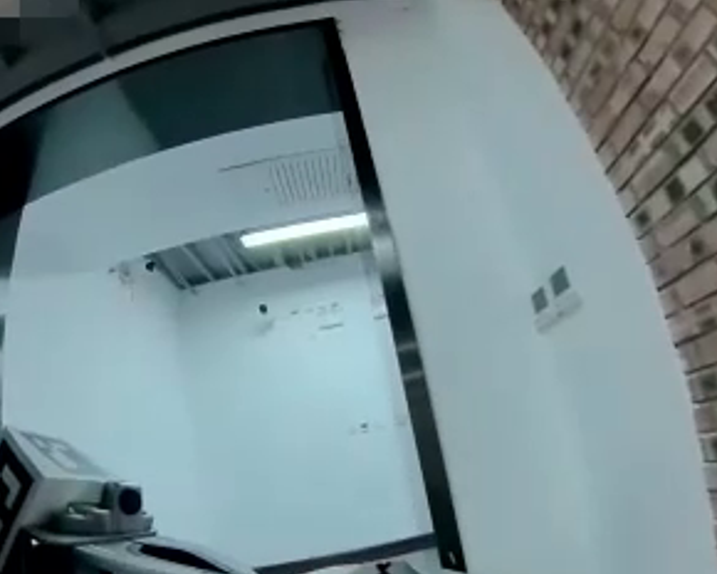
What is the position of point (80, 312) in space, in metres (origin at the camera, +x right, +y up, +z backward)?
(-1.995, -0.093, -2.401)

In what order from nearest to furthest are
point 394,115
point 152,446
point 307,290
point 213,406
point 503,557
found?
point 503,557, point 394,115, point 152,446, point 213,406, point 307,290

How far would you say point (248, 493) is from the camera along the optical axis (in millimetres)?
3342

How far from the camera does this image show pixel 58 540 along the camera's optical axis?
0.483 ft

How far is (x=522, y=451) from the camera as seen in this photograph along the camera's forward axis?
702 mm

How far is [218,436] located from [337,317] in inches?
70.96

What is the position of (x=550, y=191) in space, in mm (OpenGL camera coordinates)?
(440, 239, -829)

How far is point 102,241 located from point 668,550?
118.59 inches

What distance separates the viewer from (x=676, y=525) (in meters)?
0.46

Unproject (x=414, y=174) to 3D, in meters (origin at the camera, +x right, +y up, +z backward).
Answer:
(0.142, 0.298, -0.990)

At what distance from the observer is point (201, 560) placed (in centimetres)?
17.1

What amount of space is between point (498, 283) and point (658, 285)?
357 millimetres

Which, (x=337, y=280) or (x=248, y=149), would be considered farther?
(x=337, y=280)

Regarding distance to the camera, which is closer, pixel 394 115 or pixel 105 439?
pixel 394 115

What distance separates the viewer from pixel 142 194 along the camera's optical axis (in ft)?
6.65

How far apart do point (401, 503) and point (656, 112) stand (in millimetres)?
3616

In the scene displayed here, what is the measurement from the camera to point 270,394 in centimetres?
376.7

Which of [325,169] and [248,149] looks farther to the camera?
[325,169]

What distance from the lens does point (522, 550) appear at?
24.04 inches

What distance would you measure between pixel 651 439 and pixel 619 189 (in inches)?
21.37

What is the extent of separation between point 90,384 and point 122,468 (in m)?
0.67

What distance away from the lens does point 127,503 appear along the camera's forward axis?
0.20 m

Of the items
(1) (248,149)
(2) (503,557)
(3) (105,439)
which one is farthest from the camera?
(3) (105,439)
